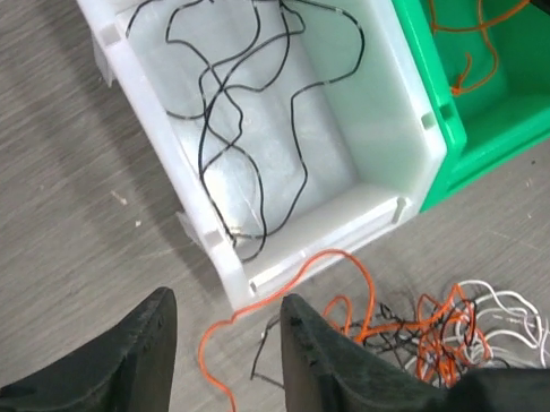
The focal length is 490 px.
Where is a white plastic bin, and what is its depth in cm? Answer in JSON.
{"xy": [369, 144], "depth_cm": 26.9}
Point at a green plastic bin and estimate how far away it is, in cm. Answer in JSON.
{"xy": [499, 119], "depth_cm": 28.9}
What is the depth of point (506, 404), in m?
0.033
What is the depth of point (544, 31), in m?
0.285
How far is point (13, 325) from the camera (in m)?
0.267
